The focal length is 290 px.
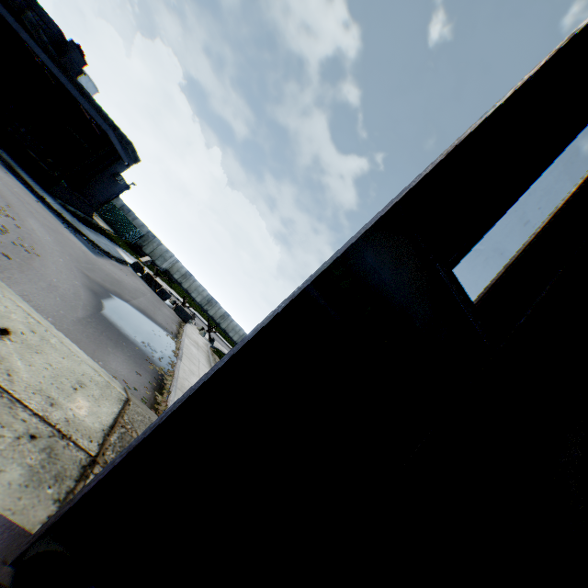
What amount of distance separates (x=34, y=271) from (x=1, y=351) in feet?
21.1

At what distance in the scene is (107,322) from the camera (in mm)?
11047

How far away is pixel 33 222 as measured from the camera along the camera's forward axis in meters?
13.0

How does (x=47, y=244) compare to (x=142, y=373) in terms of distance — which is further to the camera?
(x=47, y=244)

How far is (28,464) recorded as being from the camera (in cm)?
330

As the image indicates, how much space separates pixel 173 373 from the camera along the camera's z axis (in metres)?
12.5

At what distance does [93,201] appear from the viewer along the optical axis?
2852 cm

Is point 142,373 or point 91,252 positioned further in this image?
point 91,252

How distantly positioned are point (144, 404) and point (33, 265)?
19.5ft

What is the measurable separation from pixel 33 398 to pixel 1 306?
2163 mm

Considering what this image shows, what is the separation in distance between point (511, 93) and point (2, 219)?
14.7 metres

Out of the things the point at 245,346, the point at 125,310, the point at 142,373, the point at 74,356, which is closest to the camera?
the point at 245,346

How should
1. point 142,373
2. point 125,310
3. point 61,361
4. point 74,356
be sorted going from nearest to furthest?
point 61,361 < point 74,356 < point 142,373 < point 125,310

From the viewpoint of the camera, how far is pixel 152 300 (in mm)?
22703

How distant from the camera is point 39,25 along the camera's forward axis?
71.9 feet

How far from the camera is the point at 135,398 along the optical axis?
7.86 meters

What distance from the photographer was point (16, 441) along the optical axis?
3.40m

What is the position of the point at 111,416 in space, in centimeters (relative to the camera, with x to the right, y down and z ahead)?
(-329, 221, 530)

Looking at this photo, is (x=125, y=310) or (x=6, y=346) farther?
(x=125, y=310)

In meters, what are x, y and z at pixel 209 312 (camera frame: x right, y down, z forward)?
(-16.97, 3.80, 59.34)

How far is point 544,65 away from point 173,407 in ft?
21.4

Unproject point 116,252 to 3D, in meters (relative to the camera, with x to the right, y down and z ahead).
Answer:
(-15.05, -3.54, 24.89)

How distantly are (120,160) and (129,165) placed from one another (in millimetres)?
1951
